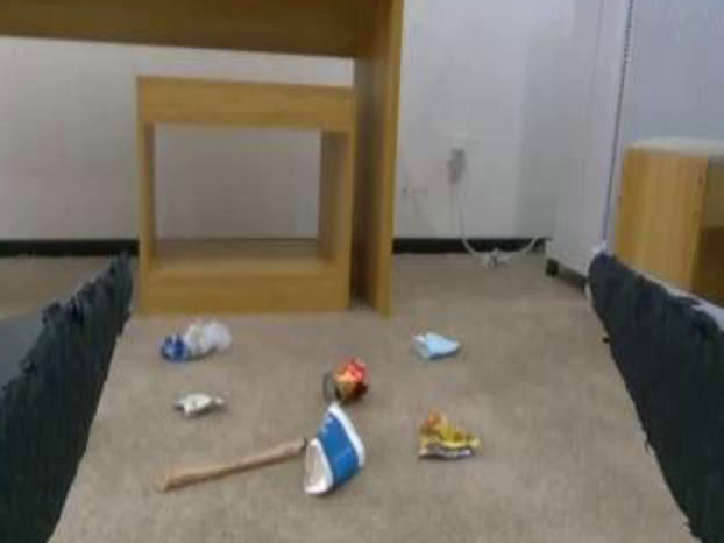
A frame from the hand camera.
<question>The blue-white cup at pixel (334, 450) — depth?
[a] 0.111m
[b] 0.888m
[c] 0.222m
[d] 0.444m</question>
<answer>b</answer>
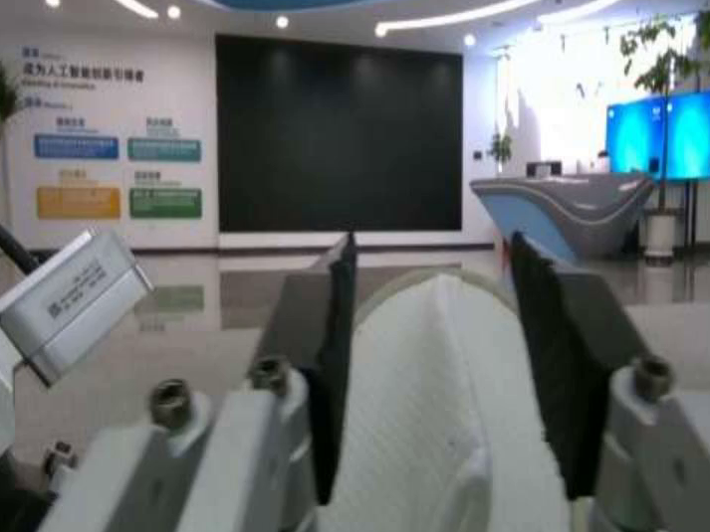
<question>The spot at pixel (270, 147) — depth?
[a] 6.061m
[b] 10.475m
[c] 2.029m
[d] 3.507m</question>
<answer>a</answer>
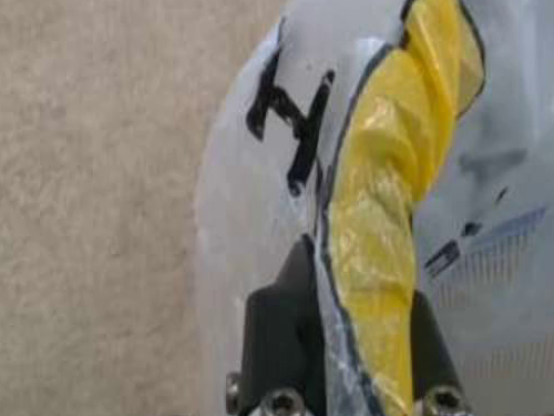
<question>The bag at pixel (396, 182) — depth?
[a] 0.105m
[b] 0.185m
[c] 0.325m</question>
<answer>a</answer>
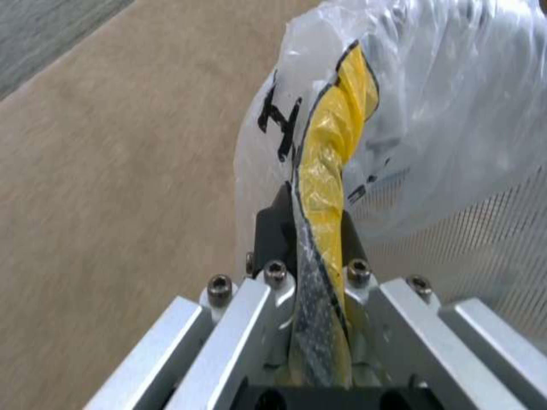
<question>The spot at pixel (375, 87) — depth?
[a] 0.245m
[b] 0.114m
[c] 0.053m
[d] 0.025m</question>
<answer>b</answer>
